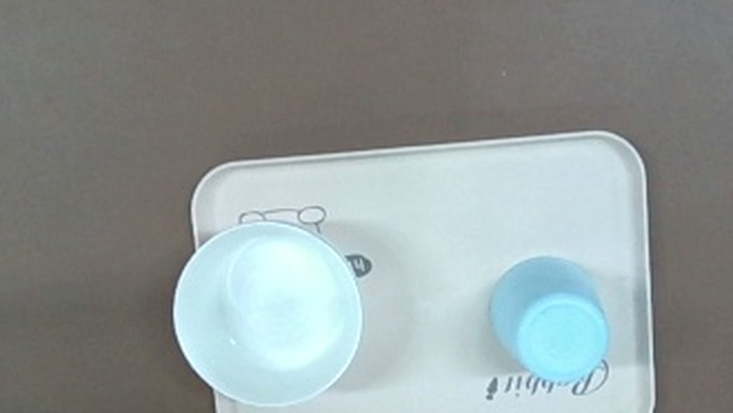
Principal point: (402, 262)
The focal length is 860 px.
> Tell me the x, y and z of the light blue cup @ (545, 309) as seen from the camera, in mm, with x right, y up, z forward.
84, -27, 504
